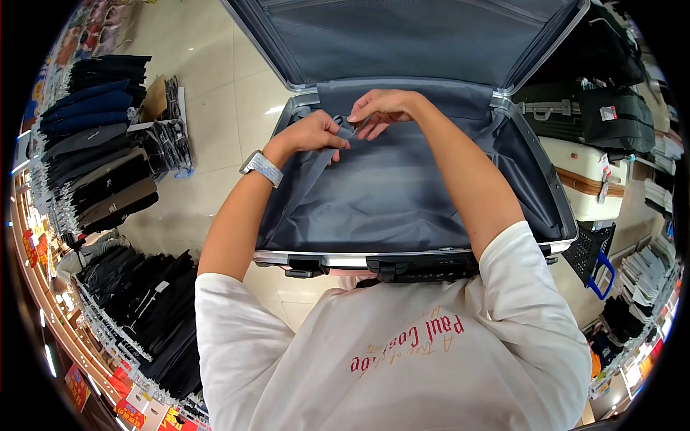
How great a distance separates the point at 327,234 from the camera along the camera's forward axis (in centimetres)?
46.5

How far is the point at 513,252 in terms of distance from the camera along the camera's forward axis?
0.190 m

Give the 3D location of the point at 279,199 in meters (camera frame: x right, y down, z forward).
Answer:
(-0.158, -0.022, 0.468)

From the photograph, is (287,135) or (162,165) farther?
(162,165)

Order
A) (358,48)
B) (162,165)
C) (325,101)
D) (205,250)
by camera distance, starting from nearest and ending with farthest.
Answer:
(205,250)
(358,48)
(325,101)
(162,165)

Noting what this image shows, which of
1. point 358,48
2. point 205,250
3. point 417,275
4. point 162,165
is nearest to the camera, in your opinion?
point 205,250

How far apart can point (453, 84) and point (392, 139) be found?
23.1 centimetres

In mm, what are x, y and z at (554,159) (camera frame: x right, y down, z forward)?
(1129, -281, 820)

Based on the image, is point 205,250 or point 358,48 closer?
point 205,250

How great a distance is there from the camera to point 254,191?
0.274 metres

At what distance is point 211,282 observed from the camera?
22.6cm

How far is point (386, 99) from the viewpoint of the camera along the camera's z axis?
33.3 cm

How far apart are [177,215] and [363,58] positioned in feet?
6.116

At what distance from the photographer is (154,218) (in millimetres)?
1567

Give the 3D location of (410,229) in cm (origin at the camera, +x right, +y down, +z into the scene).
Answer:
(12.0, 4.1, 44.5)

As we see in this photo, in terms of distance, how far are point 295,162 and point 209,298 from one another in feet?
1.276

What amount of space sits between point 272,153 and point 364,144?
0.339m

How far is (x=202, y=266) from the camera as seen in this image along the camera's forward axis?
0.802ft

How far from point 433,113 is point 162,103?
1.523m

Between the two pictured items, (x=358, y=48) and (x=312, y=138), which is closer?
(x=312, y=138)

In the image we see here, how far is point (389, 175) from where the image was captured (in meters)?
0.522

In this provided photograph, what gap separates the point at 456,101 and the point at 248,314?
0.636 m

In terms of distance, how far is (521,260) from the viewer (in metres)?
0.177
